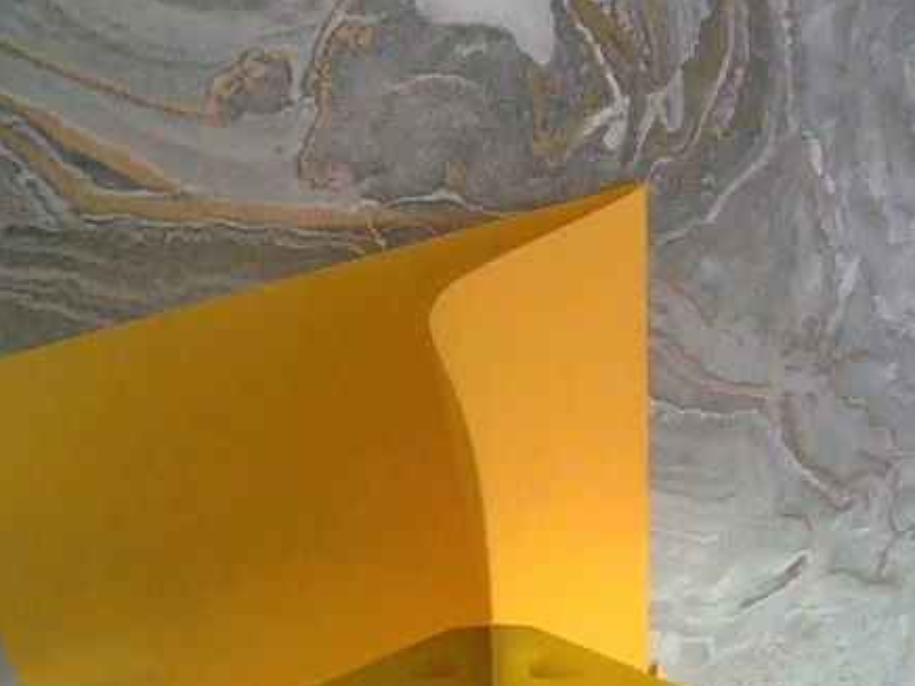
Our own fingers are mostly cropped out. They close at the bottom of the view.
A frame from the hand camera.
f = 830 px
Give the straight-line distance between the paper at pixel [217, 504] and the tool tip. 3.7 centimeters
